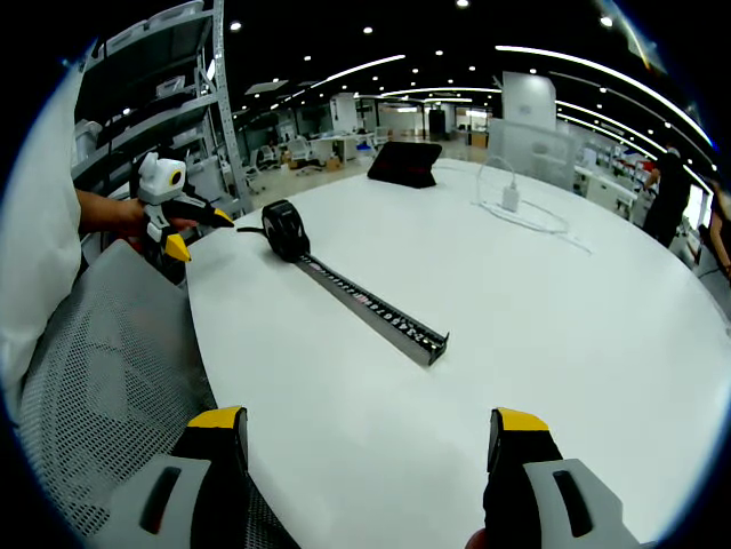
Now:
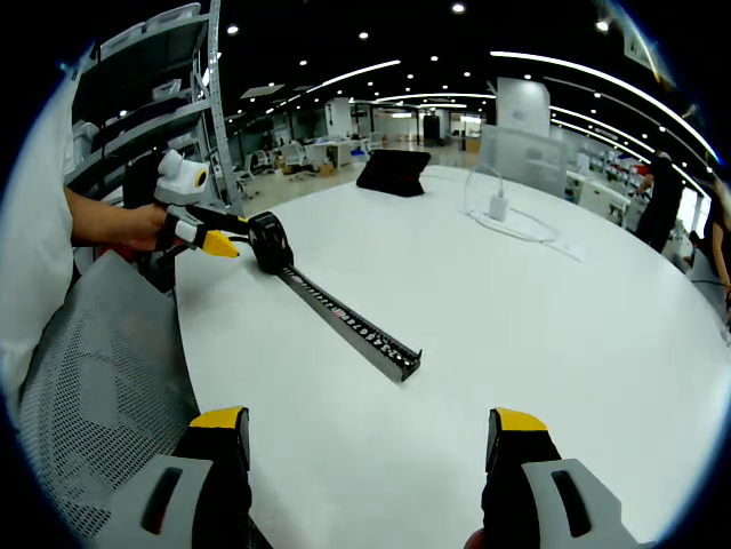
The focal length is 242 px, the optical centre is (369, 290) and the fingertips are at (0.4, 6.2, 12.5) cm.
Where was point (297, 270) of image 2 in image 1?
[314, 257]
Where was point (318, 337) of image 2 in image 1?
[337, 324]
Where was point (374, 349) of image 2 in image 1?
[400, 333]
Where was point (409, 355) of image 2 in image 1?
[436, 338]
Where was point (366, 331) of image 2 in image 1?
[390, 315]
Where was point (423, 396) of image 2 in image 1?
[445, 382]
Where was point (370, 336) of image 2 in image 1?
[395, 321]
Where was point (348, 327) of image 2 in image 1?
[372, 312]
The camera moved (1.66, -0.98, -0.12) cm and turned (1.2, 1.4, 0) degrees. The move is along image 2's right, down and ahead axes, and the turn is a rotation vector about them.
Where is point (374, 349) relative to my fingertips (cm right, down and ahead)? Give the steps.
Match in image 1: (400, 333)
Lens distortion: small
Without the rotation = (400, 333) rotated by (-1.2, -1.4, 0) degrees = (394, 338)
Parallax in x = 394 - 374 = 20 px
Pixels from centre = 394 - 369 = 25 px
Depth = (focal length × move right - pixels from centre × move ahead) / parallax = (242 × 1.66 - 25 × (-0.12)) / 20 = (401.72 - (-3)) / 20 = 404.72 / 20 = 20.2 cm
Right of the camera = (x - centre x) × depth / focal length = (374 - 369) × 20.2 / 242 = 0.4 cm
Down from the camera = (y - centre y) × depth / focal length = (349 - 290) × 20.2 / 242 = 4.9 cm
Offset = (right, down, depth) - fingertips = (0.4, 4.9, 20.2) - (0.4, 6.2, 12.5) = (0.0, -1.3, 7.7) cm
Between the fingers? no
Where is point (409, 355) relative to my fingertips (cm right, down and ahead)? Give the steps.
Match in image 1: (436, 338)
Lens distortion: small
Without the rotation = (436, 338) rotated by (-1.2, -1.4, 0) degrees = (430, 343)
Parallax in x = 430 - 409 = 21 px
Pixels from centre = 430 - 369 = 61 px
Depth = (focal length × move right - pixels from centre × move ahead) / parallax = (242 × 1.66 - 61 × (-0.12)) / 21 = (401.72 - (-7.32)) / 21 = 409.04 / 21 = 19.5 cm
Right of the camera ≈ 3.3 cm
Down from the camera ≈ 5.4 cm
Offset = (right, down, depth) - fingertips = (3.3, 5.4, 19.5) - (0.4, 6.2, 12.5) = (2.9, -0.8, 7.0) cm
Between the fingers? no
